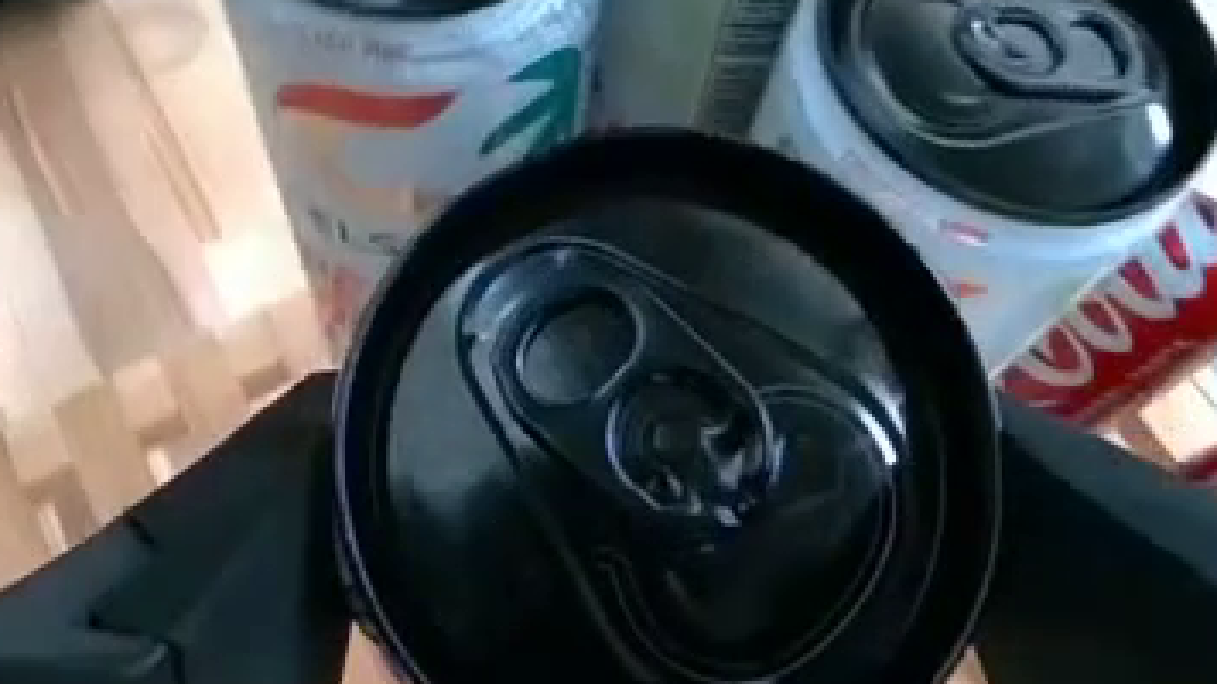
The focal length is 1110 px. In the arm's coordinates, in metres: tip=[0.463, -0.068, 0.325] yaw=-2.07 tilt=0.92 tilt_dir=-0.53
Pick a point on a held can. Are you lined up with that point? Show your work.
Held can: at (661, 511)
Where the gripper would land if lowered vertically: (679, 416)
Gap right in the picture ≈ -0.005 m
Gap up in the picture ≈ -0.015 m
Picture right, in the arm's axes = (cos(yaw), sin(yaw)) = (cos(-2.07), sin(-2.07)) = (-0.479, -0.878)
Picture up, in the arm's axes = (-sin(yaw), cos(yaw)) = (0.878, -0.479)
Move = gap right × picture right + gap up × picture up = -0.005 × (-0.479, -0.878) + (-0.015) × (0.878, -0.479) = (-0.011, 0.012) m
New position = tip + move = (0.463, -0.068) + (-0.011, 0.012) = (0.452, -0.056) m
Length of the move = √((-0.011)² + 0.012²) = 0.016 m
Lined up (within 0.02 m)? 0.016 < 0.02, so yes
